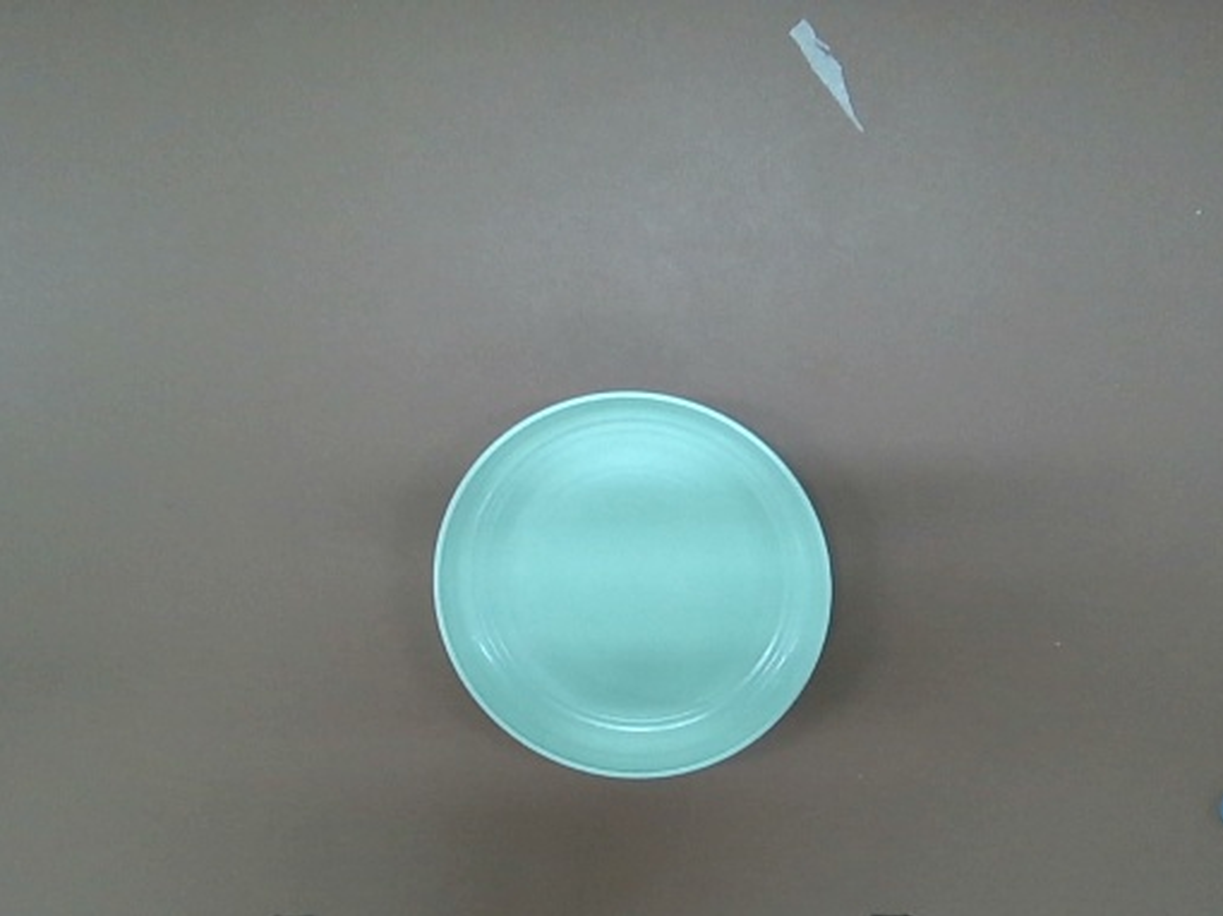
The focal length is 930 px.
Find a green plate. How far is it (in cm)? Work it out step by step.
Pixel: (634, 588)
Edges: (435, 585), (830, 585)
Size in the image = 830 - 435 = 395 px
Physical size ≈ 19.7 cm
Distance from the camera = focal length · physical size / size in the image = 930 · 19.7 / 395 = 46.4 cm
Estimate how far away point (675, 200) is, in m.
0.437
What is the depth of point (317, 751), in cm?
52.1
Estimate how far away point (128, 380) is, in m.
0.475
